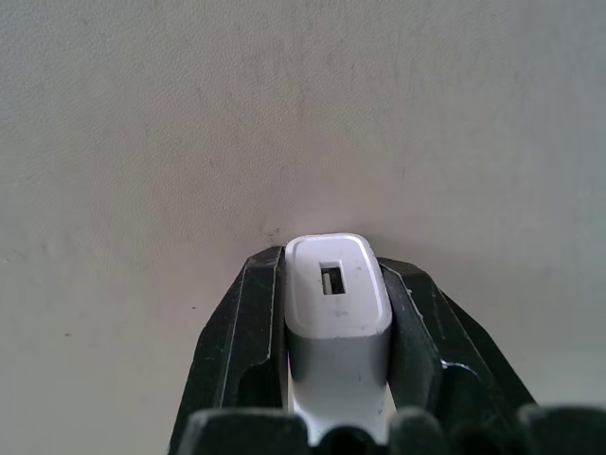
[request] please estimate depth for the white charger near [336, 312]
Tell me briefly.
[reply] The camera is separated from the white charger near [336, 312] by 78 millimetres.
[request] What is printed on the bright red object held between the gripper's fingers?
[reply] The object held between the gripper's fingers is white, not bright red.
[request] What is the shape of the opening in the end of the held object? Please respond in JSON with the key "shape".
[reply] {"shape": "rectangular"}
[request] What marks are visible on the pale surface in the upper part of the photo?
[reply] Faint dark streaks or scuffs
